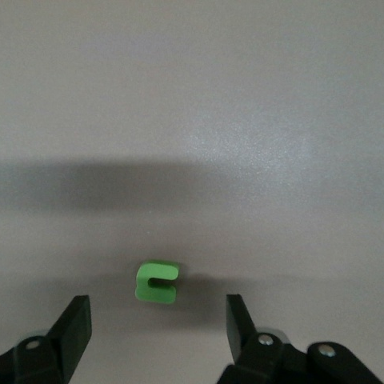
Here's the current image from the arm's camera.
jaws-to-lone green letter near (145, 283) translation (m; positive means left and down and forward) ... (+0.008, -0.007, +0.013)
